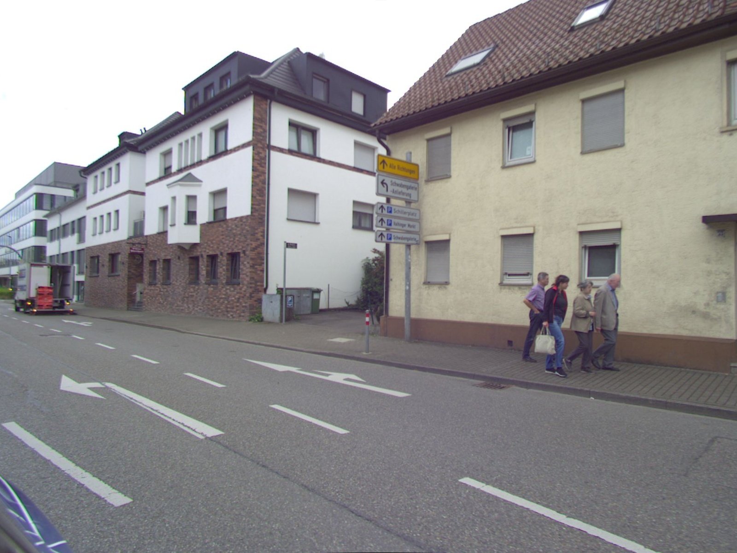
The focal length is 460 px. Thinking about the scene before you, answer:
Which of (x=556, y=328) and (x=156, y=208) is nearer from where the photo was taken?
(x=556, y=328)

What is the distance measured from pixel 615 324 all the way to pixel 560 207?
2.84 m

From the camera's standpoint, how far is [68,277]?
29244 mm

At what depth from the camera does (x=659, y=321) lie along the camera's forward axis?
8.37 meters

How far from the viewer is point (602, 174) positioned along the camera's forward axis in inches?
362

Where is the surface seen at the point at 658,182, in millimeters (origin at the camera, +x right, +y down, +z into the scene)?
(5470, -1723, 8466)

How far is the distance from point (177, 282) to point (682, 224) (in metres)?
21.7

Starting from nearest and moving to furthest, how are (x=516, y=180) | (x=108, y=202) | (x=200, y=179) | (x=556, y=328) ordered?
(x=556, y=328)
(x=516, y=180)
(x=200, y=179)
(x=108, y=202)

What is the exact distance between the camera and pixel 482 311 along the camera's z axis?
36.1 ft

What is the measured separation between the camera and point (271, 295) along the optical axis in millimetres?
17735

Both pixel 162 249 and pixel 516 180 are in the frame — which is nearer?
pixel 516 180

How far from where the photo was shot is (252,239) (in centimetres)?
1864

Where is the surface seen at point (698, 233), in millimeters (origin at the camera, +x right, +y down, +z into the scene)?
(5893, -733, 7992)

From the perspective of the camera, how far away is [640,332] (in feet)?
28.0

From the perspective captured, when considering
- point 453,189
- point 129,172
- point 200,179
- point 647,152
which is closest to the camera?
point 647,152

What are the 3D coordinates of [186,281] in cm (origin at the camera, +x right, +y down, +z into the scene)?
(-884, 24, 2265)

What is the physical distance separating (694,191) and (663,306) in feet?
6.82

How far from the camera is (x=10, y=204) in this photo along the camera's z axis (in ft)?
269

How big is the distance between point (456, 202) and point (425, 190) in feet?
3.44

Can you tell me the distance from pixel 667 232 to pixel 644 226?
399mm

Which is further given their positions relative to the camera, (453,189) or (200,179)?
(200,179)

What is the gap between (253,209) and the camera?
1863cm

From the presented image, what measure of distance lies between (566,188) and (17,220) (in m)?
89.6
